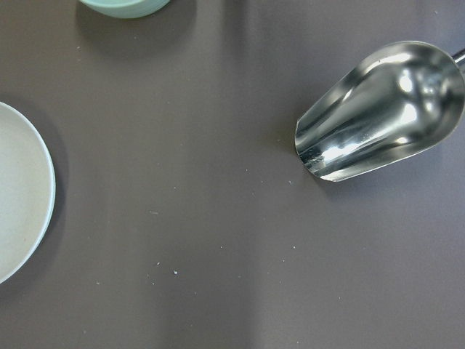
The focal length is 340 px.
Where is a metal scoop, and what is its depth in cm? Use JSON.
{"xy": [396, 105], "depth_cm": 30.2}
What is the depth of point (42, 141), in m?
0.35
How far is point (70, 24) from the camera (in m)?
0.37
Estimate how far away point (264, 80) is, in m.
0.34
